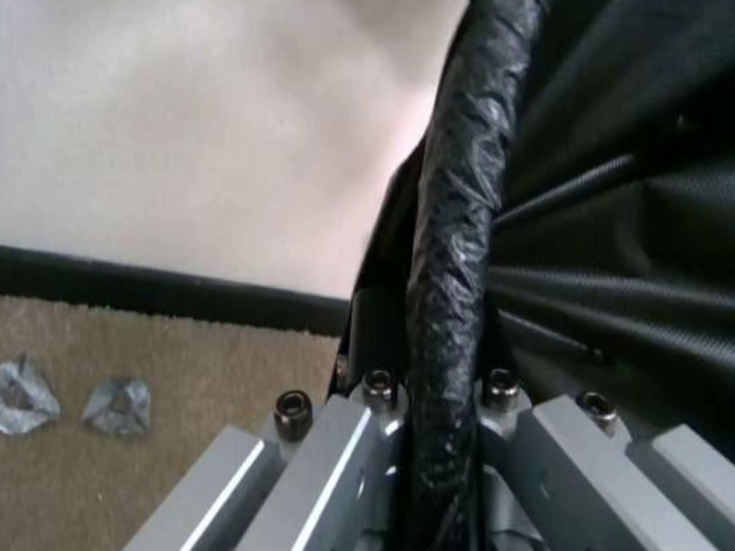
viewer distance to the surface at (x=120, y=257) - 17.7 inches
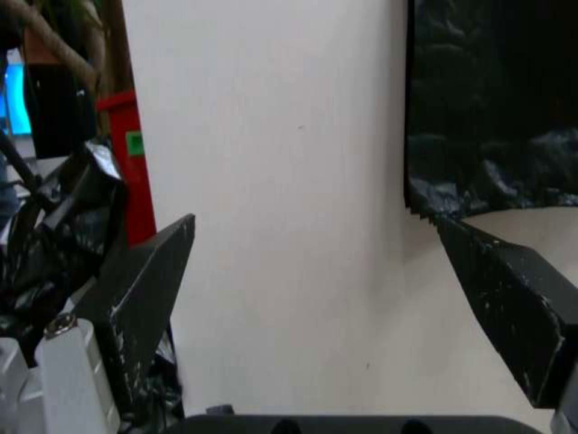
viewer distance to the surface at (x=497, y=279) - 3.5 inches
